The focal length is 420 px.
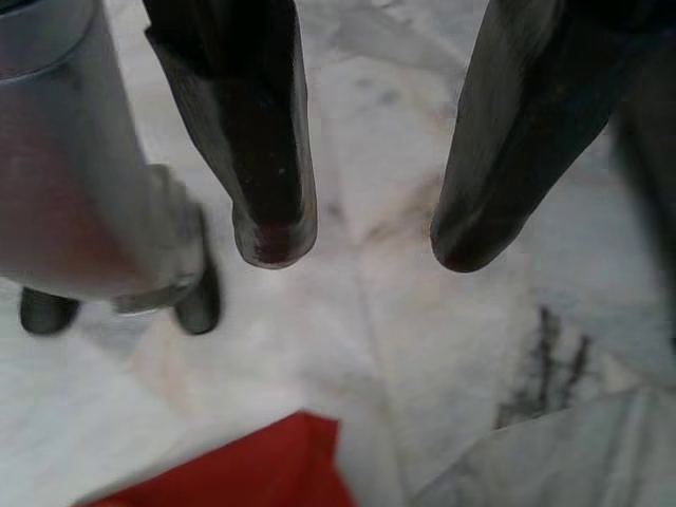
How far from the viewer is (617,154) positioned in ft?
2.72

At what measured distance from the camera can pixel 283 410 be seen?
0.58 metres

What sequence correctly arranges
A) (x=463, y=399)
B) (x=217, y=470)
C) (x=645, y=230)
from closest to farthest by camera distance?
(x=217, y=470), (x=463, y=399), (x=645, y=230)

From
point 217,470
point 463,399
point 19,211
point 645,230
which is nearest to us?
point 19,211

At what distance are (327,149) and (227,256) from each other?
0.23 meters

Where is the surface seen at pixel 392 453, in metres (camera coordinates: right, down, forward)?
(0.074, 0.274, 0.590)

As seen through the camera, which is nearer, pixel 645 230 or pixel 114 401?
pixel 114 401

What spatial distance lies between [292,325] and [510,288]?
0.35 m

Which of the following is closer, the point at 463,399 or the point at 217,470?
the point at 217,470

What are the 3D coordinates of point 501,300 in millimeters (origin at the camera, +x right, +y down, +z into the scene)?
(252, 64, 652)

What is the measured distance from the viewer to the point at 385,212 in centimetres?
65.1

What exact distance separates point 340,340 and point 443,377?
0.16m

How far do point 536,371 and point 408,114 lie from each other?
17.81 inches

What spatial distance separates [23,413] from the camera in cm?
53.8

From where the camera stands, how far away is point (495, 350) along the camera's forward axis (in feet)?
2.08

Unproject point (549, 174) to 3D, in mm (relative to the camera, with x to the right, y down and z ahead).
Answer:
(32, -13, 64)

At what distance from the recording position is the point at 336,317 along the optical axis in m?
0.61

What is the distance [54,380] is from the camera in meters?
0.55

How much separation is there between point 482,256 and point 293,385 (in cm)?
53.9

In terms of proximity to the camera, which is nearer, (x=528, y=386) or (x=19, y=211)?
(x=19, y=211)

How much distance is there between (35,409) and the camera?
1.774 ft

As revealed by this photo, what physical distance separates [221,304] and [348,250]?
200mm

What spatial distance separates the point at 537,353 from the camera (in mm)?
644
